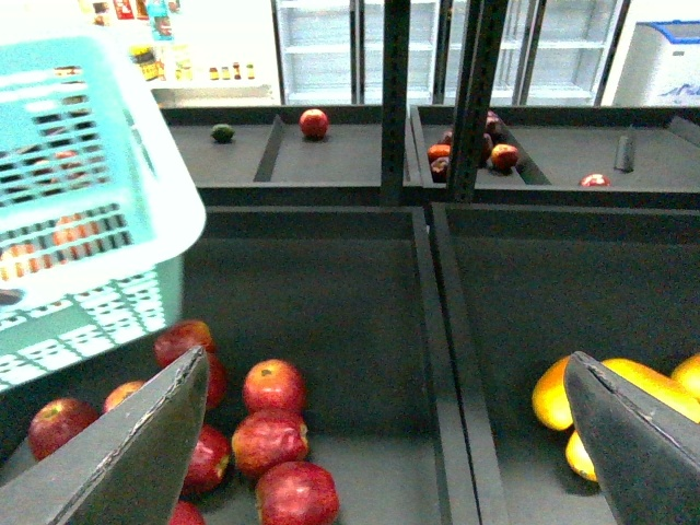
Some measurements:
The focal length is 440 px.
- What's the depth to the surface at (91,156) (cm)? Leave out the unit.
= 49.5
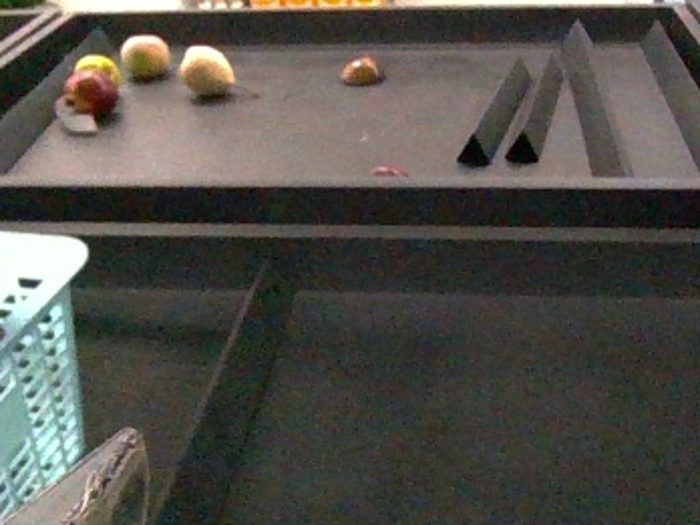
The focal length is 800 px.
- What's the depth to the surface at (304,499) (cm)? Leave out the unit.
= 62.9
